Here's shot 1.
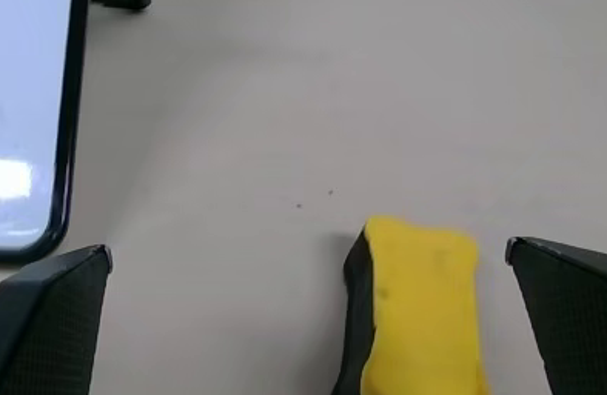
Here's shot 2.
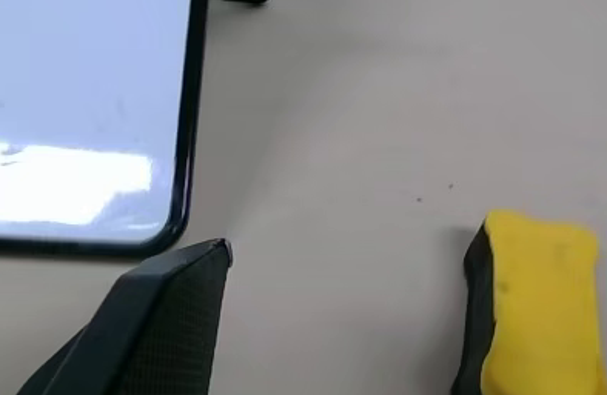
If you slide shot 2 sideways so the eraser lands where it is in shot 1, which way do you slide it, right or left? Left
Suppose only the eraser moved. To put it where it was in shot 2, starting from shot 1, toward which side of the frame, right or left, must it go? Right
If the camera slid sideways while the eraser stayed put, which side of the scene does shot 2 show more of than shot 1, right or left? Left
